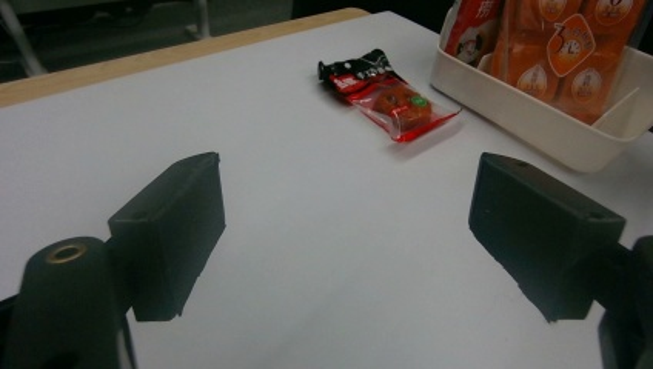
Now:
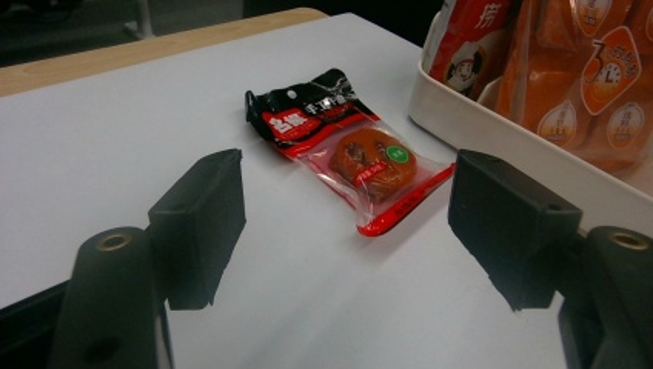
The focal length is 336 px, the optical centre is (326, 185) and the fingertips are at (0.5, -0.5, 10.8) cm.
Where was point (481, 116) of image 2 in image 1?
[479, 78]
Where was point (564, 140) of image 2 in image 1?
[537, 94]
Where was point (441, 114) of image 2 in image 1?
[453, 80]
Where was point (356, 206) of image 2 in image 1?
[390, 131]
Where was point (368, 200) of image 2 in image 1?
[398, 126]
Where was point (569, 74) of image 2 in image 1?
[538, 47]
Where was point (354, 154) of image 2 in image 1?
[390, 100]
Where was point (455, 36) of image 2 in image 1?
[461, 23]
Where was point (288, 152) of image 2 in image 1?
[348, 99]
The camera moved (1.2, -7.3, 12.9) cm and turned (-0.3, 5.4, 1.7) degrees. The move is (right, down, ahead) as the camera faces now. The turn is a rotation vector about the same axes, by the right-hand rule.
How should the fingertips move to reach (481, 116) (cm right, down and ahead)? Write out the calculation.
Same point in image 1: (479, 78)
Lens distortion: small
Corrected for the turn = (479, 78) rotated by (0.3, -5.4, -1.7) degrees = (439, 76)
Disparity in x = 439 - 481 = -42 px
Pixels from centre = 439 - 326 = 113 px
Depth = (focal length * move right - pixels from centre * move ahead) / disparity = (336 * 1.2 - 113 * 12.9) / (-42) = (403.2 - 1457.7) / (-42) = -1054.5 / (-42) = 25.1 cm
Right of the camera = (x - centre x) * depth / focal length = (481 - 326) * 25.1 / 336 = 11.6 cm
Down from the camera = (y - centre y) * depth / focal length = (116 - 185) * 25.1 / 336 = -5.2 cm
From the fingertips = (right, down, depth) - fingertips = (11.6, -5.2, 25.1) - (0.5, -0.5, 10.8) = (11.1, -4.7, 14.3) cm
Between the fingers? no
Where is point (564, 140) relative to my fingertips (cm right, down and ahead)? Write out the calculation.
Same point in image 1: (537, 94)
Lens distortion: small
Corrected for the turn = (537, 94) rotated by (0.3, -5.4, -1.7) degrees = (493, 91)
Disparity in x = 493 - 564 = -71 px
Pixels from centre = 493 - 326 = 167 px
Depth = (focal length * move right - pixels from centre * move ahead) / disparity = (336 * 1.2 - 167 * 12.9) / (-71) = (403.2 - 2154.3) / (-71) = -1751.1 / (-71) = 24.7 cm
Right of the camera ~ 17.7 cm
Down from the camera ~ -3.3 cm
From the fingertips = (right, down, depth) - fingertips = (17.7, -3.3, 24.7) - (0.5, -0.5, 10.8) = (17.2, -2.8, 13.9) cm
Between the fingers? no
